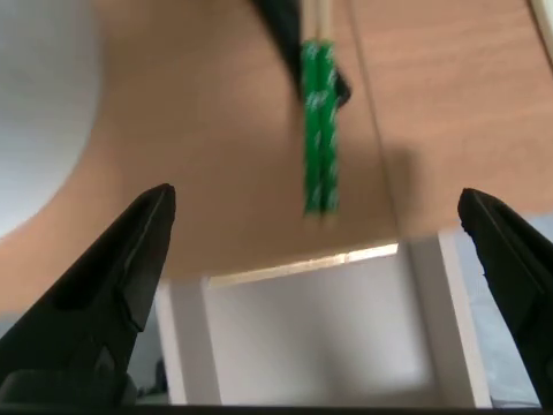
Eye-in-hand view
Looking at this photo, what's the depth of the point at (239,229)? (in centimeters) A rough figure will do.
18
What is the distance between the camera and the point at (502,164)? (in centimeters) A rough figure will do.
18
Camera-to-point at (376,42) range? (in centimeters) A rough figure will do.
19
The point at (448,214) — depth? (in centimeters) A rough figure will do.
17
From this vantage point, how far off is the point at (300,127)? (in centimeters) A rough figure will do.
18
